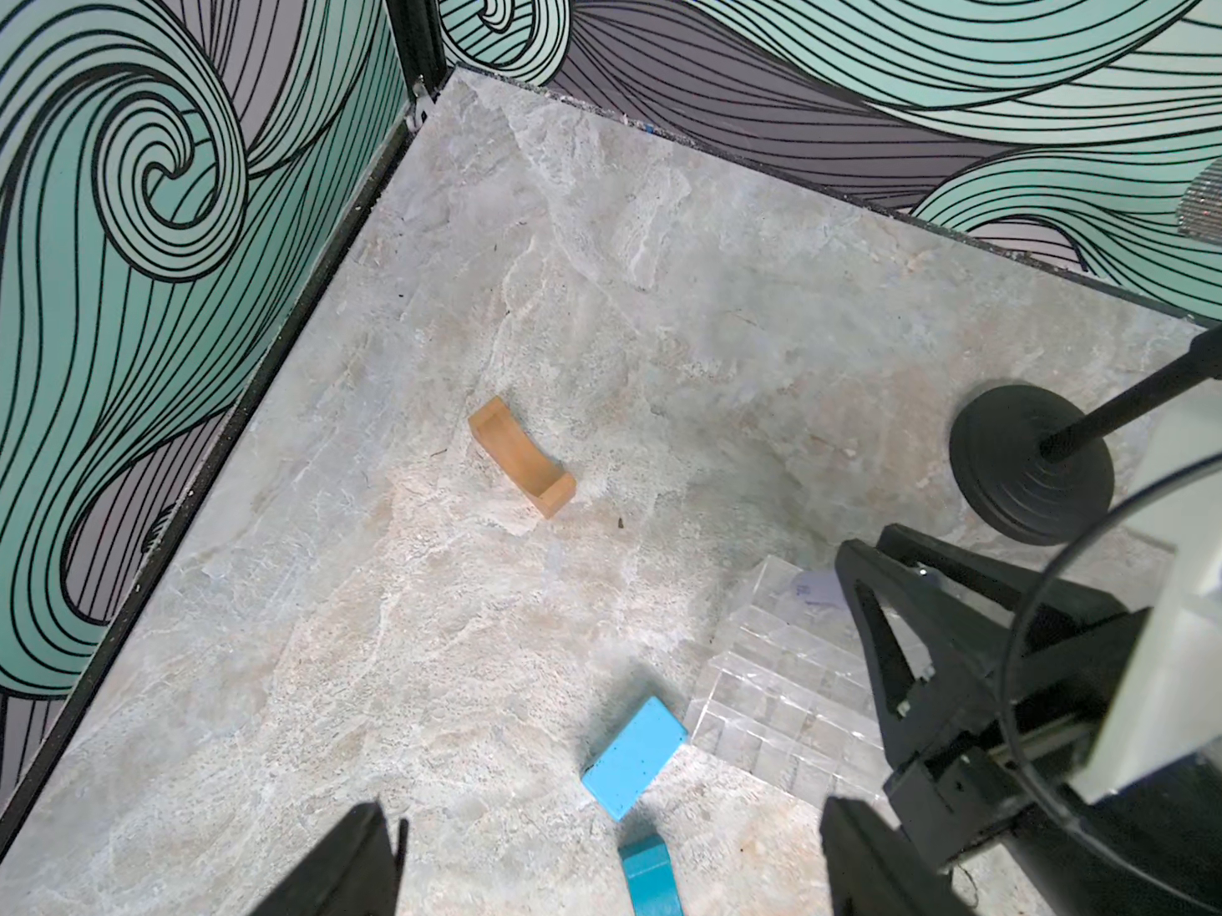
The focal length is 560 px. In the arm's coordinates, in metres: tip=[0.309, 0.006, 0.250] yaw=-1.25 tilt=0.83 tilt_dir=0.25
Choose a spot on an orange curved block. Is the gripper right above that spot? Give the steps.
Orange curved block: pixel (521, 457)
Going straight down, the gripper lands at: (577, 762)
Error right in the image ≈ -0.040 m
Error up in the image ≈ 0.169 m
Image right, in the arm's axes = (cos(yaw), sin(yaw)) = (cos(-1.25), sin(-1.25)) = (0.315, -0.949)
Image up, in the arm's axes = (-sin(yaw), cos(yaw)) = (0.949, 0.315)
Move = error right × image right + error up × image up = -0.040 × (0.315, -0.949) + 0.169 × (0.949, 0.315) = (0.148, 0.091) m
New position = tip + move = (0.309, 0.006) + (0.148, 0.091) = (0.457, 0.097) m
Length of the move = √(0.148² + 0.091²) = 0.174 m
Lined up (within 0.02 m)? 0.174 ≥ 0.02, so no
